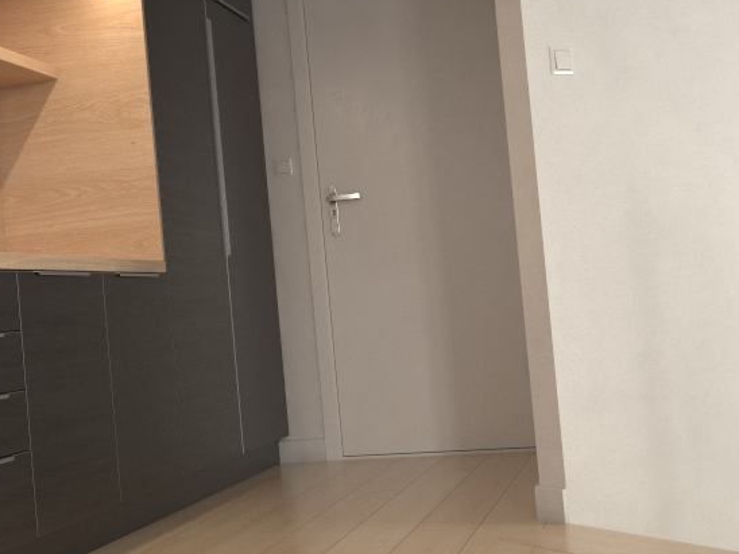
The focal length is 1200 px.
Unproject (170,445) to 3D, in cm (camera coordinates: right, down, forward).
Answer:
(-65, 55, 388)

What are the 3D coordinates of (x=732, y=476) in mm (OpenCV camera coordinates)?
(1062, 587, 3624)

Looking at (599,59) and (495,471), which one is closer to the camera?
(599,59)

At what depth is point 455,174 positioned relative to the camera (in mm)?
4986

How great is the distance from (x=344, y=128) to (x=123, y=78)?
51.6 inches

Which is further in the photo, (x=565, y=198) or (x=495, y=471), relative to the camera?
(x=495, y=471)

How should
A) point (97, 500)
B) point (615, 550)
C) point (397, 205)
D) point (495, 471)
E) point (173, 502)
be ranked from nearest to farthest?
1. point (615, 550)
2. point (97, 500)
3. point (173, 502)
4. point (495, 471)
5. point (397, 205)

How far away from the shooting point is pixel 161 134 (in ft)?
13.3

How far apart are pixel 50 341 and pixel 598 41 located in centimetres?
175

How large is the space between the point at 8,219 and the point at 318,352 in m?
1.54

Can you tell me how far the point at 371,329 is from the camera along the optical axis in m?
5.06

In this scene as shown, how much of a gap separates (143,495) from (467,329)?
1.71m

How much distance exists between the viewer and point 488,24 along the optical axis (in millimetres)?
4957

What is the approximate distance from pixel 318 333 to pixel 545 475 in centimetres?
190

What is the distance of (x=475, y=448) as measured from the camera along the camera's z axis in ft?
16.3

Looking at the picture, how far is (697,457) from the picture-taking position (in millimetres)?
3557

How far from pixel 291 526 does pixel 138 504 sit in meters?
0.52

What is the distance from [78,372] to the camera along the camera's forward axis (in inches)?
130

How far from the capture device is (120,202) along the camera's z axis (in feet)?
13.1

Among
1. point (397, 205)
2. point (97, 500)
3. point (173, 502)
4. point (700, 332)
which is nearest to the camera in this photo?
point (97, 500)

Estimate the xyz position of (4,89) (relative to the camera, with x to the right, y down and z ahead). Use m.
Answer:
(-1.28, -0.66, 4.11)

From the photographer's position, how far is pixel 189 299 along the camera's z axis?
13.6ft
